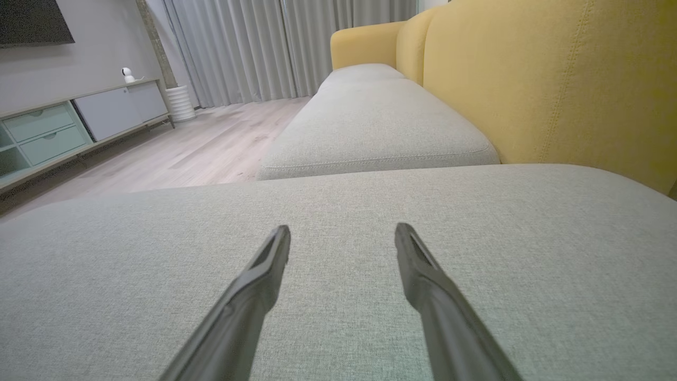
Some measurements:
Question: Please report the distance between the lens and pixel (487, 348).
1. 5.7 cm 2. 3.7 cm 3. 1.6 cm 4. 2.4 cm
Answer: 1.

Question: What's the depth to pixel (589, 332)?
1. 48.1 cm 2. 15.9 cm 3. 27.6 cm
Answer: 2.

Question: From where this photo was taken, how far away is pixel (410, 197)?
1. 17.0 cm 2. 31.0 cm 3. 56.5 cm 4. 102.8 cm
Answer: 2.

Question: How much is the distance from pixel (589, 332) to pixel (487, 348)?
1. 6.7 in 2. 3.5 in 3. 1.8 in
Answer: 1.

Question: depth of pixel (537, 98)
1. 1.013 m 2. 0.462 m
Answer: 2.

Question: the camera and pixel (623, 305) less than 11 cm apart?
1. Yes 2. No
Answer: 2.

